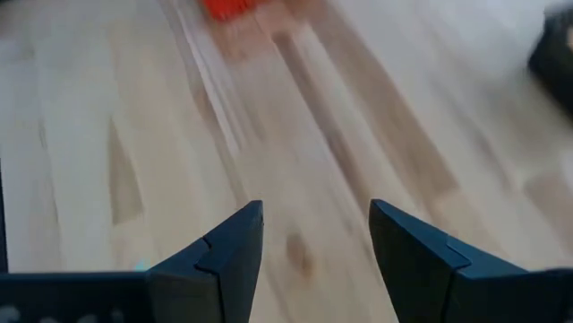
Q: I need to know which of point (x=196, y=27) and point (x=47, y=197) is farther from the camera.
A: Point (x=196, y=27)
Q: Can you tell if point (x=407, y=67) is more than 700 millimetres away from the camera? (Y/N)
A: N
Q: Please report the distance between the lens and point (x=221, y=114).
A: Around 299 millimetres
